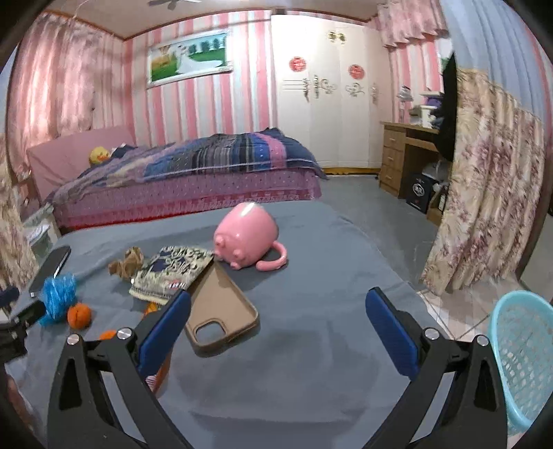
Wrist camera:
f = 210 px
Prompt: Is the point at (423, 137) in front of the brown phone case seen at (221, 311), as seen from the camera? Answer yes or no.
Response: no

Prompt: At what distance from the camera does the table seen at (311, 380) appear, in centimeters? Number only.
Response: 14.7

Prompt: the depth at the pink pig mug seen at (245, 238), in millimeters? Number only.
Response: 266

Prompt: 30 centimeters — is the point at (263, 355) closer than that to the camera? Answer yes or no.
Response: yes

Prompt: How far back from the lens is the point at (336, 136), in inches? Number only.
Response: 94.5

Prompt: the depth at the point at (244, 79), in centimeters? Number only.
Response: 244.6

